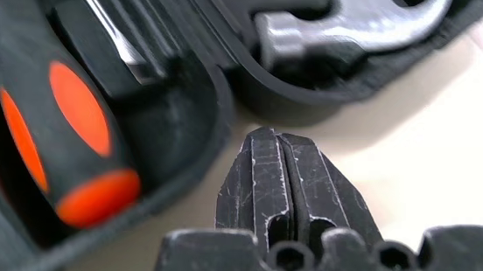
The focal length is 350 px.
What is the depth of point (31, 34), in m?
0.107
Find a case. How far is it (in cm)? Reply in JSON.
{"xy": [171, 1], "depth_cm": 12.1}
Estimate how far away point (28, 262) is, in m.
0.080
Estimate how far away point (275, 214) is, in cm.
6.3
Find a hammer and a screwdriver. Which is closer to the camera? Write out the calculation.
Hammer: pixel (365, 21), depth ≈ 13.7 cm
Screwdriver: pixel (61, 124), depth ≈ 9.5 cm
Depths: 9.5 < 13.7
Closer: screwdriver
